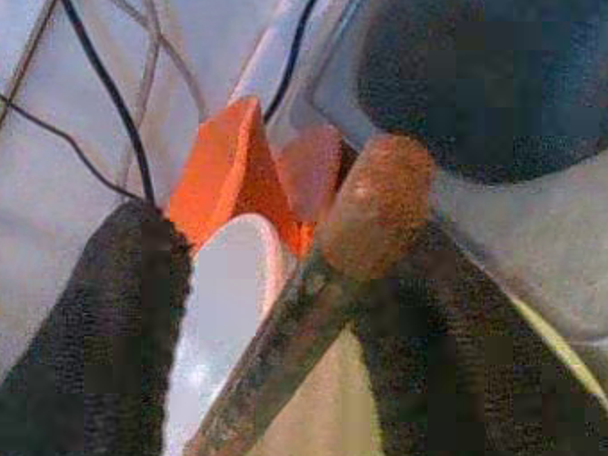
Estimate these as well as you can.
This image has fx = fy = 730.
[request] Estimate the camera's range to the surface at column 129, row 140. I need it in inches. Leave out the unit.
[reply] 21.9
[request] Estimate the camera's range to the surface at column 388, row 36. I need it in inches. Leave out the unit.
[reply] 18.6
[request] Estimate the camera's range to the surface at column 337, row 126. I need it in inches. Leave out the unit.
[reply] 17.0
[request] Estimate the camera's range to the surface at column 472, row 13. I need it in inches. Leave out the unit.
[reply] 19.1
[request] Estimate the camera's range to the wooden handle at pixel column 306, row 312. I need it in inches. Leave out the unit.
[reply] 3.4
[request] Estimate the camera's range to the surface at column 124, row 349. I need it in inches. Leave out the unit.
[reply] 2.7
